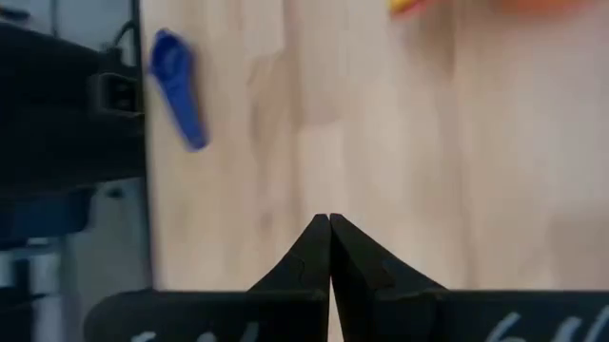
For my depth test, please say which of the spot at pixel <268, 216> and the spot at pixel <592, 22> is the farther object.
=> the spot at pixel <268, 216>
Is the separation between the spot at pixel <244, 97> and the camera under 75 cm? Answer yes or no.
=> yes
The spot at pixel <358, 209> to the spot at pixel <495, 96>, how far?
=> about 13.4 cm
